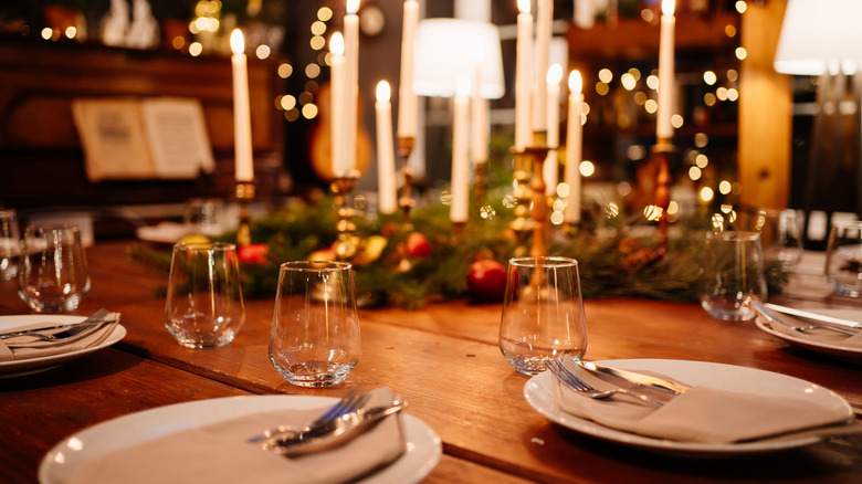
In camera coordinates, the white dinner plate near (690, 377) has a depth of 1.1m.
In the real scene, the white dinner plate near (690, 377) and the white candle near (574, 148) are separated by 0.7m, point to point.
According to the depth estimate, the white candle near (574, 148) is 1.7m from the camera.
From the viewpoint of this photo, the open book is 3.6m away.
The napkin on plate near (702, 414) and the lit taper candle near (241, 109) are 0.9m apart.
